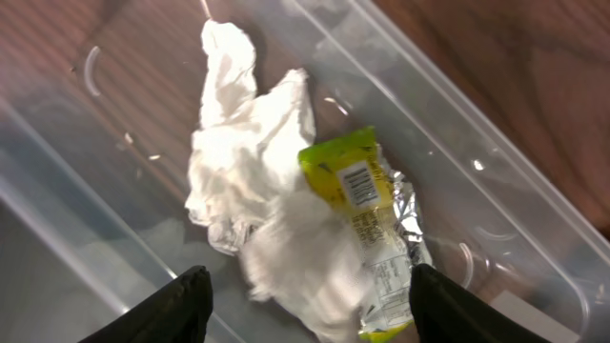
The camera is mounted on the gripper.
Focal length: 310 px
How far is point (157, 137) from me, looking through this camera?
Approx. 19.8 cm.
Now determine: point (368, 275) or point (54, 292), which is farther from the camera?
Point (54, 292).
Tell me how far into the scene point (154, 94) sits, measured from the camera.
Approx. 19.8 cm.
Depth reading at point (168, 53)?
Approx. 19.8 cm.
Q: distance between point (117, 272) and point (168, 53)?
Approx. 14.5 cm.
Say the depth of point (117, 272).
Approx. 19.7 cm.
Could you tell me how far apart point (54, 292) and point (508, 165) really are?
Approx. 30.5 cm.
